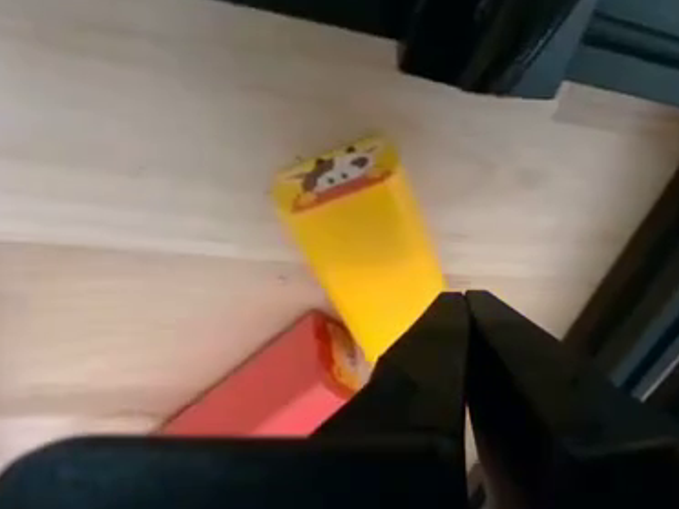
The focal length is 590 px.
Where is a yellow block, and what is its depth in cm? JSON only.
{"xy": [349, 214], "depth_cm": 10.9}
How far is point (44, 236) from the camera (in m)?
0.109
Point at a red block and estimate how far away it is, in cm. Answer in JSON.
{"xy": [285, 391], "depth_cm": 13.2}
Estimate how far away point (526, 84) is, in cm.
8.3
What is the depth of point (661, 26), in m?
0.089
